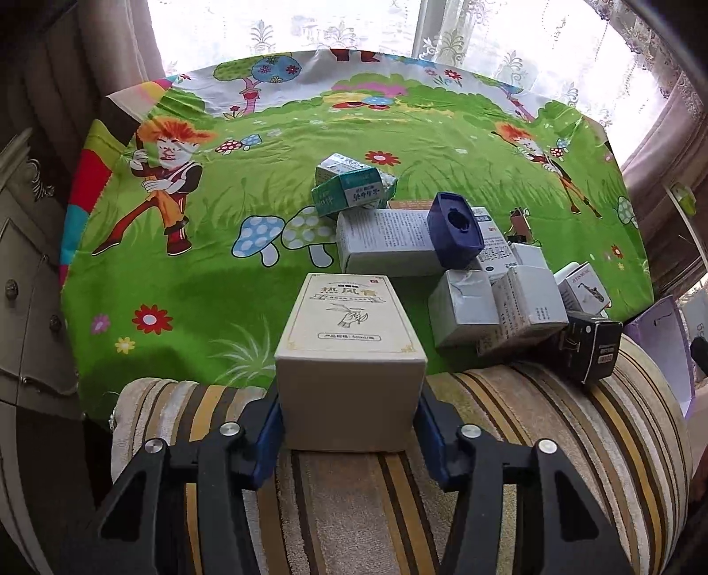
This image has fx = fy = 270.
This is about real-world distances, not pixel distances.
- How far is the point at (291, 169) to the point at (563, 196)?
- 15.5 inches
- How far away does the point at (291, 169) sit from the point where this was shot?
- 10.6 inches
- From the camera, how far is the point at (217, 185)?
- 10.1 inches
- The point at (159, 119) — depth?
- 9.9 inches
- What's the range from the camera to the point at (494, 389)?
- 5.5 inches
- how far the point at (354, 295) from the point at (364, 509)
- 3.8 inches
